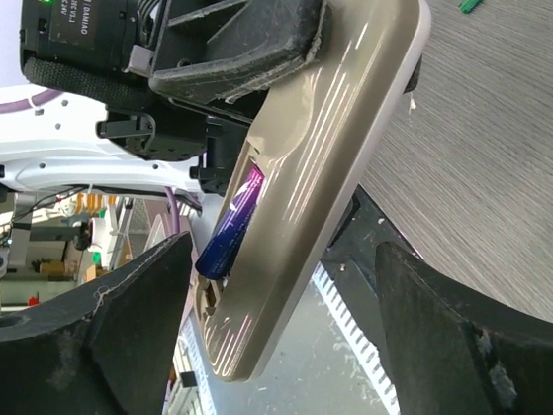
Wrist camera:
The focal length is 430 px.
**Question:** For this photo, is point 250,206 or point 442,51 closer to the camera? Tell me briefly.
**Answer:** The closer one is point 250,206.

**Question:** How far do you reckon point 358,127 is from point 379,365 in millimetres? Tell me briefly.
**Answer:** Close to 354 mm.

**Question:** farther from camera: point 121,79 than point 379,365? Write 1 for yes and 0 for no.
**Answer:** 0

